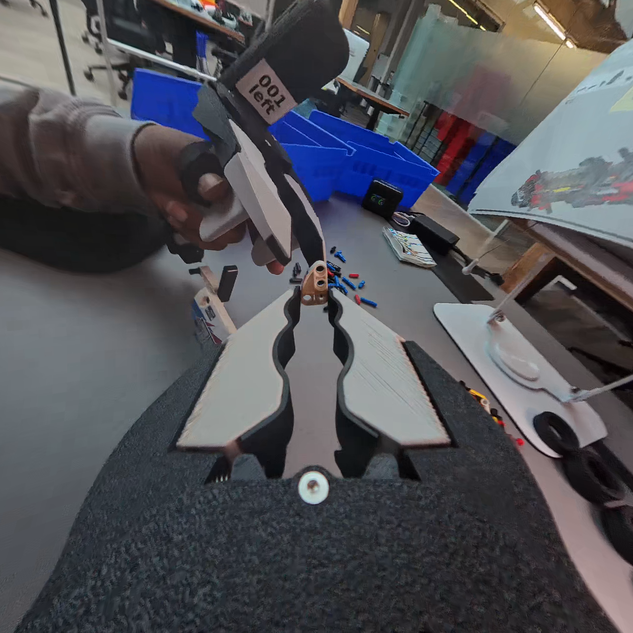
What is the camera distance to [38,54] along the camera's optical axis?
2414 millimetres

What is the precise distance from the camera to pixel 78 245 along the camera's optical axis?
23.5cm

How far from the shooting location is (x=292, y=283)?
12.95 inches

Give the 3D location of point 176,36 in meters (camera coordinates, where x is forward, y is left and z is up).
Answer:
(2.127, 1.123, 2.246)

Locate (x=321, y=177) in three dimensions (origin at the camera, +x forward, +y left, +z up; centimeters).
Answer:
(47.9, -0.9, 25.0)

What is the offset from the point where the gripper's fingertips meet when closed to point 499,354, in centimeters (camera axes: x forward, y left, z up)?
(20.9, -25.0, -6.6)

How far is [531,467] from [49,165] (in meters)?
0.504

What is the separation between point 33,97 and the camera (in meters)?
0.203

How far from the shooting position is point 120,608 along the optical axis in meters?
0.038

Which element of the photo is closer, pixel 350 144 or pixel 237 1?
pixel 350 144

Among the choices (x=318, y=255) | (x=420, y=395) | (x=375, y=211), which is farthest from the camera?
(x=375, y=211)

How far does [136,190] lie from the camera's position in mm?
217

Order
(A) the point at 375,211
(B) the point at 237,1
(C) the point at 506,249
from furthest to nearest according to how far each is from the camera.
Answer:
(C) the point at 506,249, (B) the point at 237,1, (A) the point at 375,211

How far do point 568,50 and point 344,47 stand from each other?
16.042ft

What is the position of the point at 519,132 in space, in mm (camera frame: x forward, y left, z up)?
(3482, -2665, 2419)

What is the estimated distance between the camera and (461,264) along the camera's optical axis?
56.7 cm

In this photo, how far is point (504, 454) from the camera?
61 millimetres

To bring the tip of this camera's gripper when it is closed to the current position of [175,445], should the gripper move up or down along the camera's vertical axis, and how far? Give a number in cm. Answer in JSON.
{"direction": "down", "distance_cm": 4.5}

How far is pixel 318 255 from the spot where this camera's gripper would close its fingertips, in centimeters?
2.6

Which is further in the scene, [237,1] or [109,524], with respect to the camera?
[237,1]

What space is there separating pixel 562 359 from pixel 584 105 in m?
0.354

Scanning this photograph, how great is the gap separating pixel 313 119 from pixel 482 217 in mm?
4503

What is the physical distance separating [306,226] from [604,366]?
2615 millimetres

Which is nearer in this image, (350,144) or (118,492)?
(118,492)

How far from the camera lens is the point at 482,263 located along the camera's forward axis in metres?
2.694

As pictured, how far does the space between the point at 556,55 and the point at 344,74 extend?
2.486 meters

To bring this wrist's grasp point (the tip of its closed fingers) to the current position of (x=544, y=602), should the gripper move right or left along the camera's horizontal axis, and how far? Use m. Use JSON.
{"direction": "right", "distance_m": 0.033}
